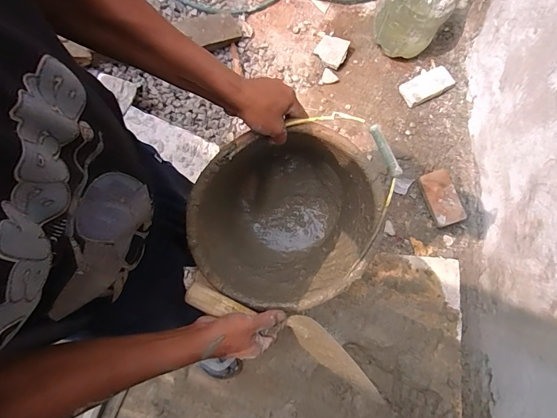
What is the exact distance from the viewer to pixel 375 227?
508mm

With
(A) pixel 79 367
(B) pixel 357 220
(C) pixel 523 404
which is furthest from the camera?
(C) pixel 523 404

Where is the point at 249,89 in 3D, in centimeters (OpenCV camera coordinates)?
(-3.4, -14.0, 41.3)

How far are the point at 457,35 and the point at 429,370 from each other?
126.4 cm

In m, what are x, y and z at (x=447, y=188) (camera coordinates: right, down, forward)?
(0.594, -0.071, 1.213)

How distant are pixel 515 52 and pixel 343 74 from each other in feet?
1.953

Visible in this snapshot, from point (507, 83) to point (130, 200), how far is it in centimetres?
115.4

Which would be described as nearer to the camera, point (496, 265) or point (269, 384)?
point (496, 265)

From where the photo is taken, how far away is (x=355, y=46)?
56.32 inches

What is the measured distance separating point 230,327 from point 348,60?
127.0 cm

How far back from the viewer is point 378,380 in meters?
1.078

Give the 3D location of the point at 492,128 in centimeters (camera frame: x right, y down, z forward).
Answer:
(69.6, -26.2, 111.4)

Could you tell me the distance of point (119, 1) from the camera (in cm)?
34.0

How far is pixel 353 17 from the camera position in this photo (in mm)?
1440

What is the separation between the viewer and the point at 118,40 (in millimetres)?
360

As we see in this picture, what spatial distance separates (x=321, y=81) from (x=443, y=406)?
49.19 inches

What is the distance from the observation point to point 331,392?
1.076m

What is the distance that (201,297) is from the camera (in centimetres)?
51.1

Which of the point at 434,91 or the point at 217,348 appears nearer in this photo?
the point at 217,348

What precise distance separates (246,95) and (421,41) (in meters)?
1.115

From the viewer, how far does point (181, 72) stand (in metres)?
0.392

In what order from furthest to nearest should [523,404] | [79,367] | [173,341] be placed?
[523,404] > [173,341] > [79,367]
